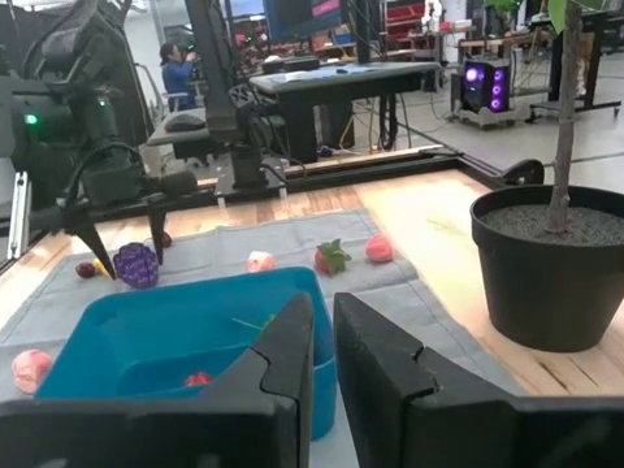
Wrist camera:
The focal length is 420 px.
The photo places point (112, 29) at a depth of 441 millimetres.
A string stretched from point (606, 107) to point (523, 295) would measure 5054 millimetres.
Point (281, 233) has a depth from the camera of 588 millimetres.
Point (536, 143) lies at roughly 3746 millimetres from the camera.
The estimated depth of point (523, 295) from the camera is 322 millimetres.
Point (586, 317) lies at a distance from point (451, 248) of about 193 millimetres.
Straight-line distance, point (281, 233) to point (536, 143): 3793 millimetres.
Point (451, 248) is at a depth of 497 millimetres.
